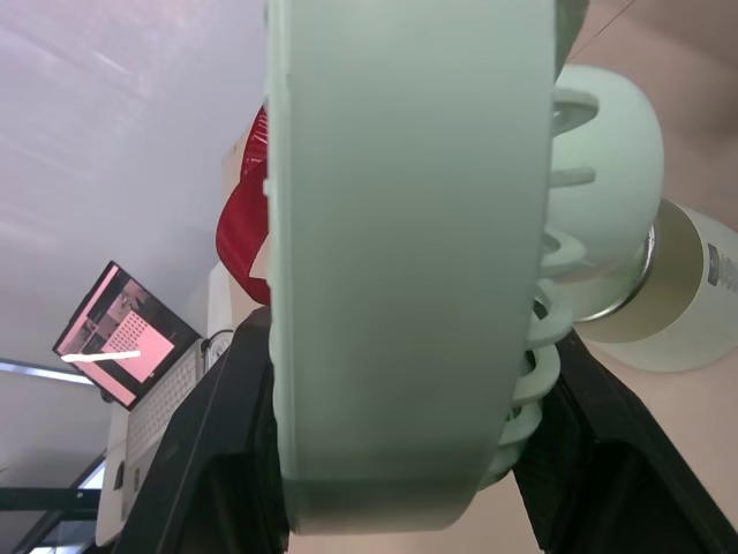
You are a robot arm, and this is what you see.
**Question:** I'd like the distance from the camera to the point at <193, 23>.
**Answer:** 28.3 in

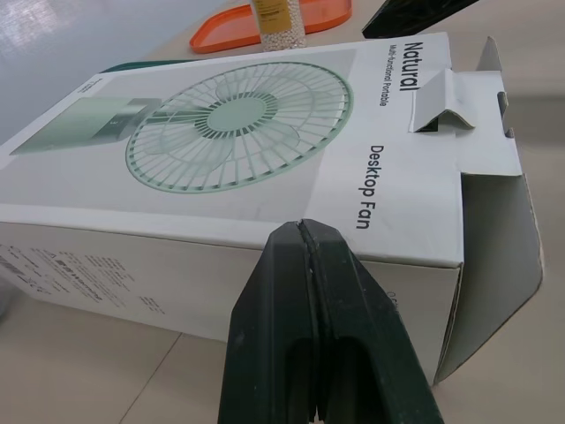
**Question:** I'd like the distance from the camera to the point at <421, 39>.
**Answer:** 7.2 in

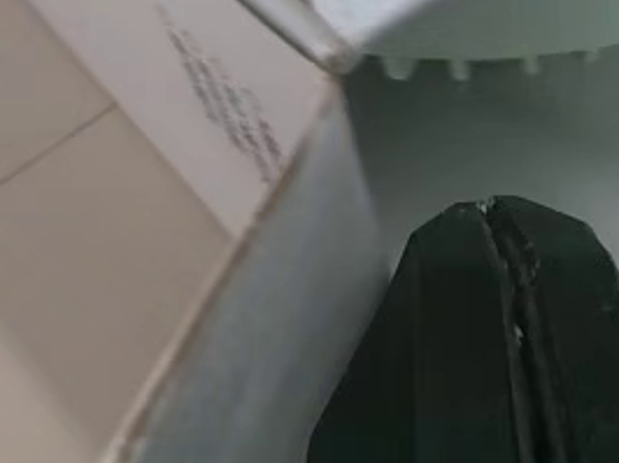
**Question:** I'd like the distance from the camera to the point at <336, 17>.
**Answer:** 2.5 in

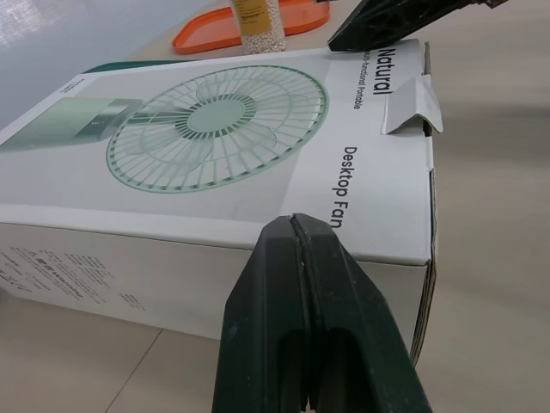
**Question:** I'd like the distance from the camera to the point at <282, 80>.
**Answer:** 7.3 in

